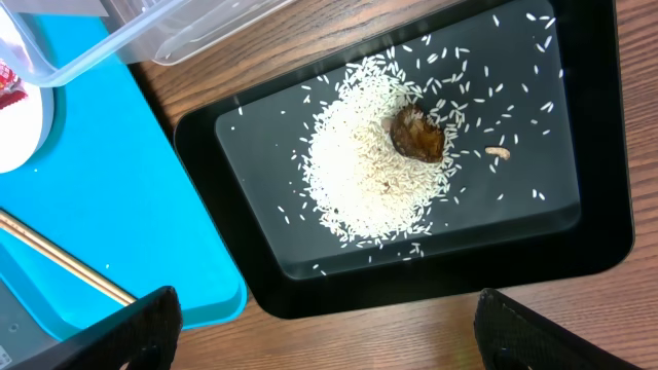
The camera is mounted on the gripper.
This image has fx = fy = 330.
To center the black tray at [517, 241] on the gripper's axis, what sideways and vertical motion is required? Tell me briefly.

You'd move 5.8 inches right and 3.0 inches down.

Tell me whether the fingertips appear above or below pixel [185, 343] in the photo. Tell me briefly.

The fingertips appear above pixel [185, 343] in the photo.

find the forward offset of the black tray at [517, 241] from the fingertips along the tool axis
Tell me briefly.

Approximately 5.7 inches.

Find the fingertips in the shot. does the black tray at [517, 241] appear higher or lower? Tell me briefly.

In the shot, the black tray at [517, 241] appears higher than the fingertips.

